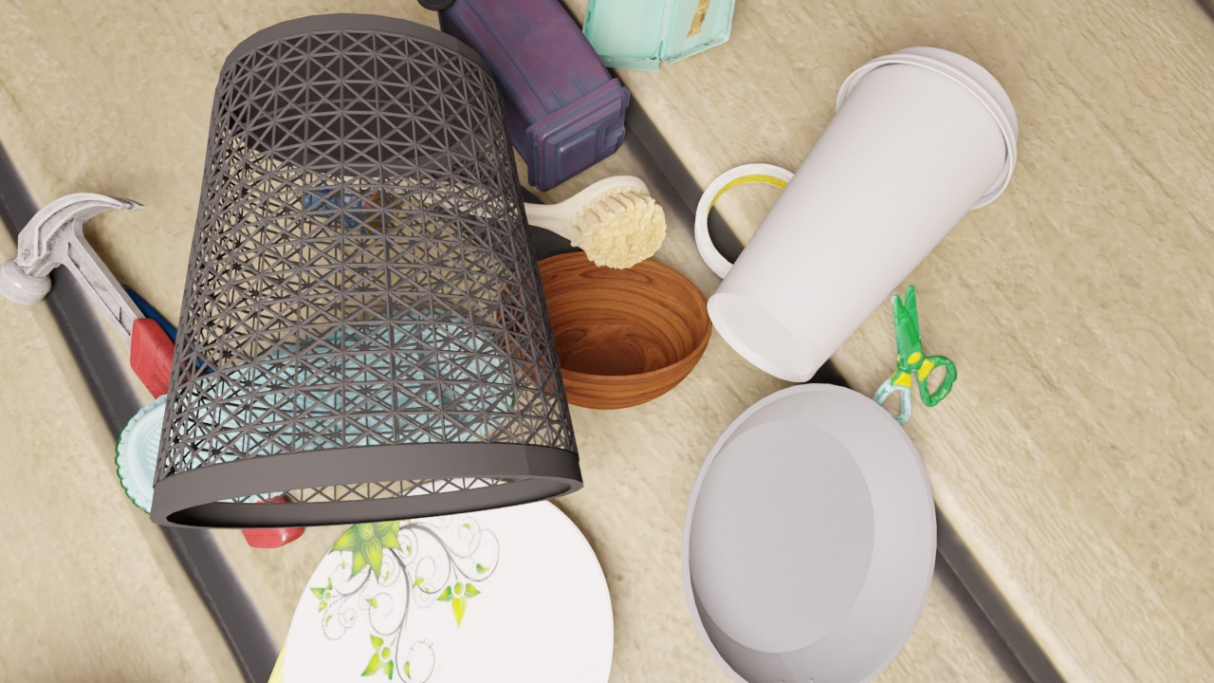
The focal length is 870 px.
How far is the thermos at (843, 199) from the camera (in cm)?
58.3
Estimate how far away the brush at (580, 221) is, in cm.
62.1
